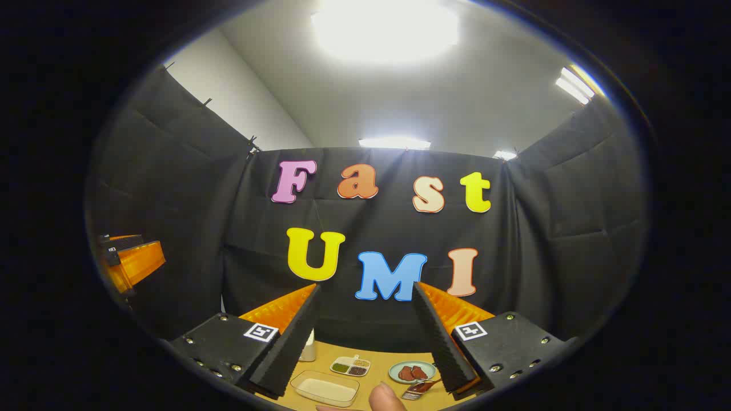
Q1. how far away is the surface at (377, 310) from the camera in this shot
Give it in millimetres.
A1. ~805 mm

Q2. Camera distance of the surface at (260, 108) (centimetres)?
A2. ~182.1 cm

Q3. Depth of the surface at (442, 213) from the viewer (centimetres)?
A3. ~94.1 cm

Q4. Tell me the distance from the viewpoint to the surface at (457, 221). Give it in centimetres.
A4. ~91.9 cm

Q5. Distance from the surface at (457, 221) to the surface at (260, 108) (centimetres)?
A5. ~269.6 cm

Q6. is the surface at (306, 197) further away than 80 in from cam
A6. no

